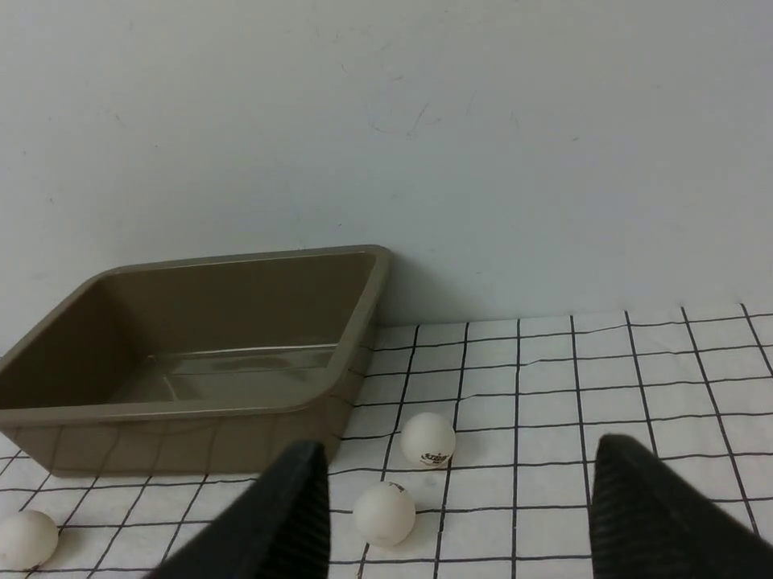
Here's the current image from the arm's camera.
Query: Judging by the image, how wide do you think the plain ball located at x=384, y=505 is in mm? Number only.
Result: 39
